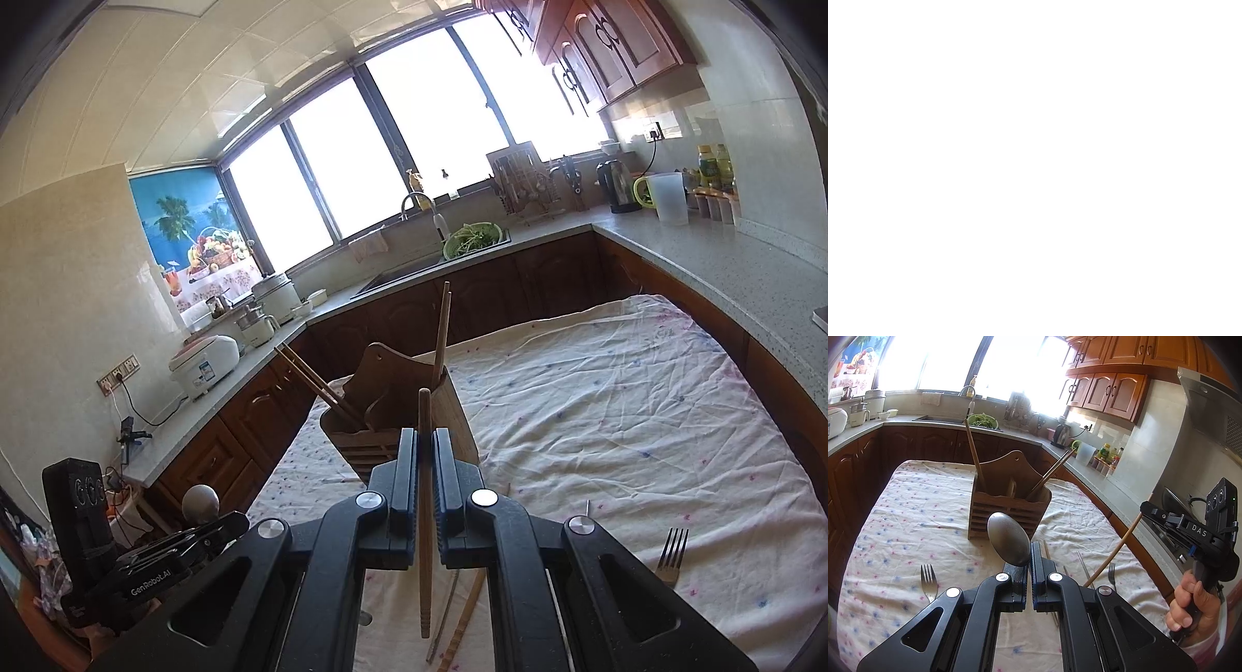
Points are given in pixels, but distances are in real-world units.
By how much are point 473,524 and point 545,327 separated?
21.48 inches

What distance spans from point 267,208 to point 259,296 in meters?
0.847

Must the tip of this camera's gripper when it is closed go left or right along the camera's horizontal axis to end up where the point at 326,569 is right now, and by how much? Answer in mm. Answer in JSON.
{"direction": "left", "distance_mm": 21}

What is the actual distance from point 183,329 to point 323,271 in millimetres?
995

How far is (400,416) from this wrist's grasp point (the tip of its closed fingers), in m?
0.221

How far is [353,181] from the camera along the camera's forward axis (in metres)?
1.869

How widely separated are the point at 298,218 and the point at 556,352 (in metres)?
2.151

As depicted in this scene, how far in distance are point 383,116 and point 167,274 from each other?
1647 millimetres

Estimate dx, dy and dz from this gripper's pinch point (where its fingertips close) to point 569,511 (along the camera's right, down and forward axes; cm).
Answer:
(14.6, 12.0, 13.5)

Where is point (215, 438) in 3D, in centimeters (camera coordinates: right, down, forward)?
(-73.8, 30.3, 95.4)

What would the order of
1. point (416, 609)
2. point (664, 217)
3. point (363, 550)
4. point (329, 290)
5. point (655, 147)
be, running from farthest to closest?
1. point (329, 290)
2. point (655, 147)
3. point (664, 217)
4. point (416, 609)
5. point (363, 550)

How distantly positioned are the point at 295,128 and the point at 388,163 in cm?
79.3

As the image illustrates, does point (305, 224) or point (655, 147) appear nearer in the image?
point (655, 147)

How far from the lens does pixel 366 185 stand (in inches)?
73.46

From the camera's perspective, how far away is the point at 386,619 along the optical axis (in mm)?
229

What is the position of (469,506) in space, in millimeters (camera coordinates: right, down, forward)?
(13, 41, 78)

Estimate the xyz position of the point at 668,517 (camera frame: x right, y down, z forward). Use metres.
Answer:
(0.227, 0.149, 0.196)

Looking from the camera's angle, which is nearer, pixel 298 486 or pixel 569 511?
pixel 569 511

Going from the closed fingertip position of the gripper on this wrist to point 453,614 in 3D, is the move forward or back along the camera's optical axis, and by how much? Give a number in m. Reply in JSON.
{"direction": "forward", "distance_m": 0.086}

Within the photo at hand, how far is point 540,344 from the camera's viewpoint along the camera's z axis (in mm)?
544

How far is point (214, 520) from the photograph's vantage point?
0.568 ft

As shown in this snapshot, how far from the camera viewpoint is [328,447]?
0.548 metres

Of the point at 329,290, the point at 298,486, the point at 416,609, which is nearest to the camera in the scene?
the point at 416,609

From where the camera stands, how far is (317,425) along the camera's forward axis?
2.106ft

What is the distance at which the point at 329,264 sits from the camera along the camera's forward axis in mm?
1982

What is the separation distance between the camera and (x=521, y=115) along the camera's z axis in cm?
142.7

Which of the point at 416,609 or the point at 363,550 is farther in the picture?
the point at 416,609
